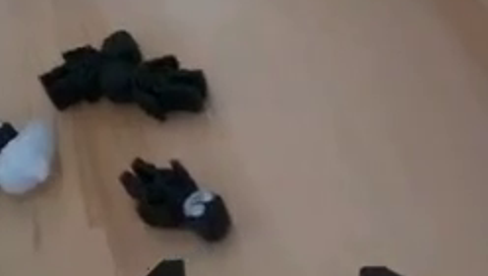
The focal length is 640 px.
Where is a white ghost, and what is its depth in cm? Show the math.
Pixel: (22, 162)
Endpoints: (0, 187), (53, 134)
Apparent span = sqrt((53 - 0)**2 + (187 - 134)**2) = 75 px
Physical span ~ 2.3 cm
Distance = focal length * physical span / apparent span = 640 * 2.3 / 75 = 19.6 cm
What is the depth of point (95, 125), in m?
0.21
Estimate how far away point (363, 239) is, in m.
0.17
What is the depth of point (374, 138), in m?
0.19
